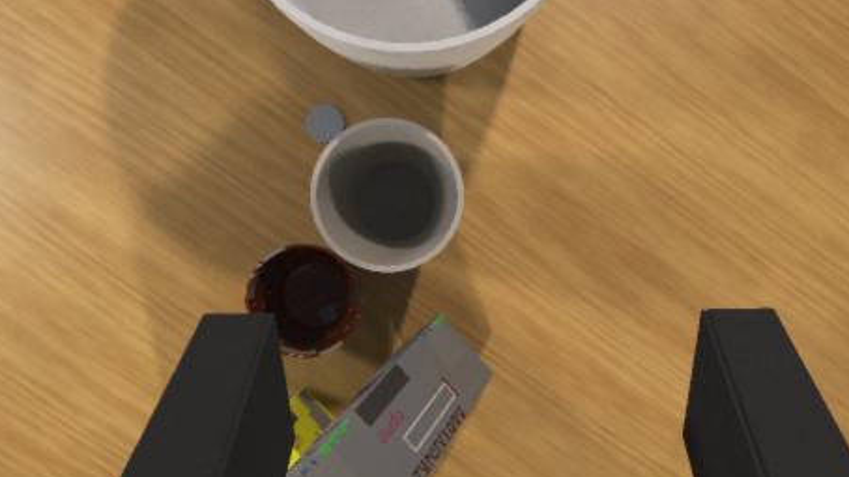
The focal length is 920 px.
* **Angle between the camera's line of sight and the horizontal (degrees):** 89
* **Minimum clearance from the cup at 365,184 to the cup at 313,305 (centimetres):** 0.9
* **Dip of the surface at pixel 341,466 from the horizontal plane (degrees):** 62
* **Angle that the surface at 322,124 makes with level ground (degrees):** 0
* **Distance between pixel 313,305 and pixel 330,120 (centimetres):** 11.2
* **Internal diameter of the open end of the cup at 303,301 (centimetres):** 6.0
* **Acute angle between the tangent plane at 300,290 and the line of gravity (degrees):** 90
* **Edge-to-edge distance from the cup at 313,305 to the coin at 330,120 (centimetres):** 6.8
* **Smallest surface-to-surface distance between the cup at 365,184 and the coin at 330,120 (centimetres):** 2.4
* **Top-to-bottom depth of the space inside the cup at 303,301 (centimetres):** 5.2
